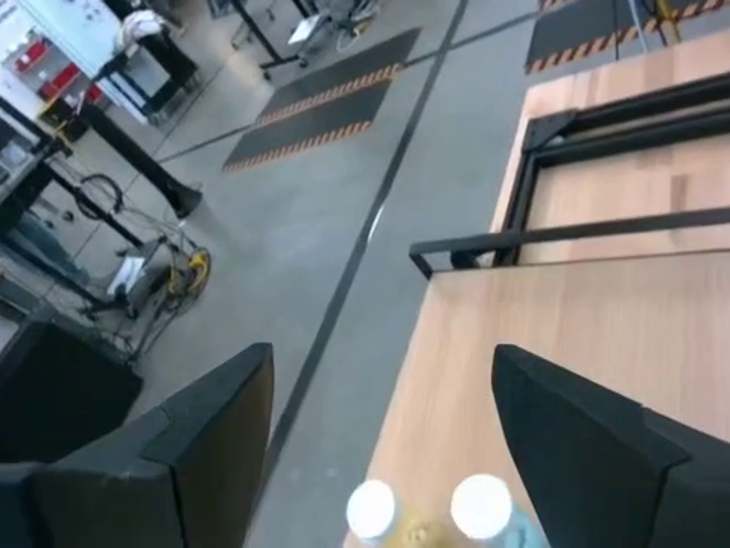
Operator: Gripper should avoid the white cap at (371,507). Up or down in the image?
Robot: up
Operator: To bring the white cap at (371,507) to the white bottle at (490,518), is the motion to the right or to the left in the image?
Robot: right
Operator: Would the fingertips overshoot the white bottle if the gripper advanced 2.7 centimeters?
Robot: no
